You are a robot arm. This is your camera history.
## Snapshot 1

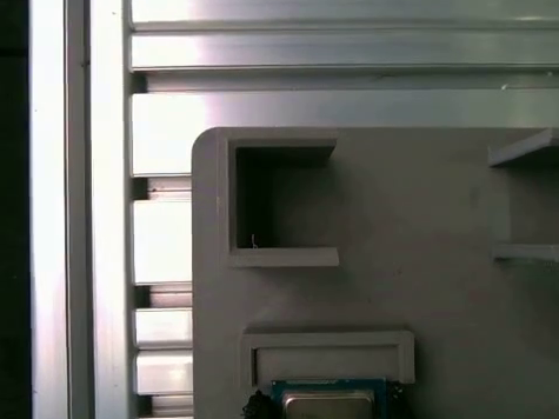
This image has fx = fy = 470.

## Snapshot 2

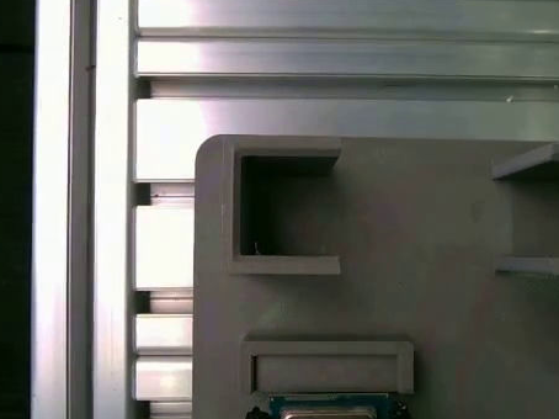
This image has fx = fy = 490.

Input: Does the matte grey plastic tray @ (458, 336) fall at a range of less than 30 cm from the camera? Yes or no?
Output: yes
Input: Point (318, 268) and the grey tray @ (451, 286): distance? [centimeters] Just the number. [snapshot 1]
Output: 4.9
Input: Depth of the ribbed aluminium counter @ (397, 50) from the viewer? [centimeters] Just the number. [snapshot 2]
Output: 18.6
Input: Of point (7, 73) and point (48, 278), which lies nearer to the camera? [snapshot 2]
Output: point (48, 278)
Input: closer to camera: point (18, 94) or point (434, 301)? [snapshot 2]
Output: point (434, 301)
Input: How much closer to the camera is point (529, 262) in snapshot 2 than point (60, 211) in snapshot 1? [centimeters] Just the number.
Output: 2.8
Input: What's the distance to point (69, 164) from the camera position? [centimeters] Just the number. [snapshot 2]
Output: 18.4
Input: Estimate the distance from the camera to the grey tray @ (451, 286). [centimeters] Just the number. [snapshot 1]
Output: 16.5
